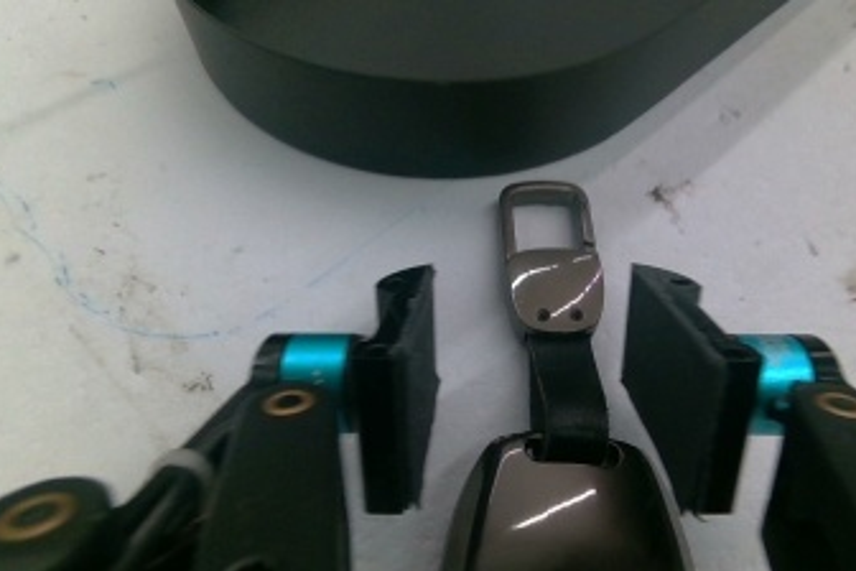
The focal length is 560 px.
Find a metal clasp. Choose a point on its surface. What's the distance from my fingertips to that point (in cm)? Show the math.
Where the fingertips would meet: pixel (531, 342), depth: about 11.4 cm
Metal clasp: pixel (554, 274), depth: about 11.8 cm
Forward = object depth - fingertip depth = 11.8 - 11.4 = 0.4 cm
Right of the fingertips: about 0.5 cm
Down from the fingertips: about -1.4 cm
Total distance = sqrt(forward^2 + right^2 + down^2) = sqrt(0.4^2 + 0.5^2 + (-1.4)^2) = 1.5 cm
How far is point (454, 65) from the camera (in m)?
0.16
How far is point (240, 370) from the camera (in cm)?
11.4
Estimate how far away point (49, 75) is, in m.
0.15
